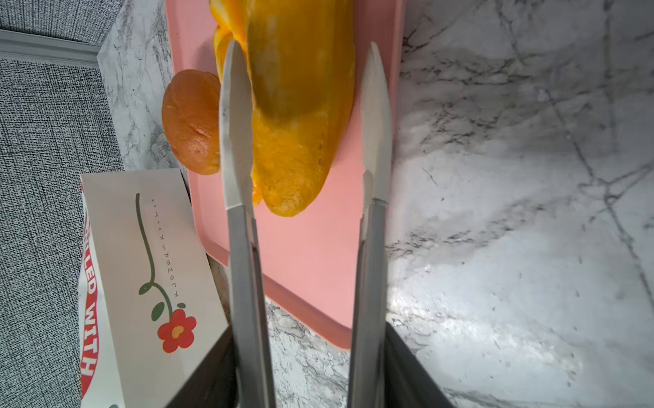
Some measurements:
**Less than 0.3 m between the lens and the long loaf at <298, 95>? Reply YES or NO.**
YES

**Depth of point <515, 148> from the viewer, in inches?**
About 4.7 in

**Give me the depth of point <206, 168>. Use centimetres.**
About 23.9 cm

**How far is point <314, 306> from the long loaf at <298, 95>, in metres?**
About 0.176 m

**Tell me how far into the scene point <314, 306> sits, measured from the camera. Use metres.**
About 0.235 m

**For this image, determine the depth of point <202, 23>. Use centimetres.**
About 23.9 cm

